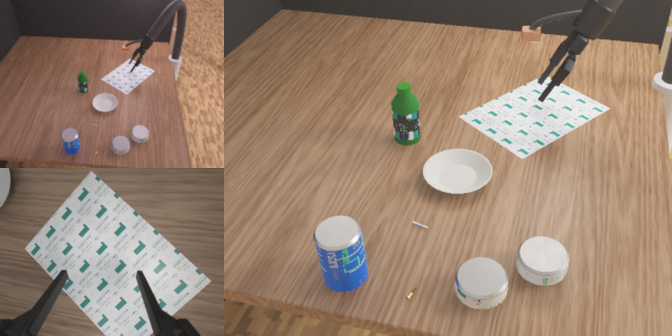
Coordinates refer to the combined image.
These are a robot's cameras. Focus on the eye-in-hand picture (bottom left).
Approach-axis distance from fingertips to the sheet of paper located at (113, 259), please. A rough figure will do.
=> The sheet of paper located at (113, 259): 0.05 m.
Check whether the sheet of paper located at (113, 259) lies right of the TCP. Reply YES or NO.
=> YES
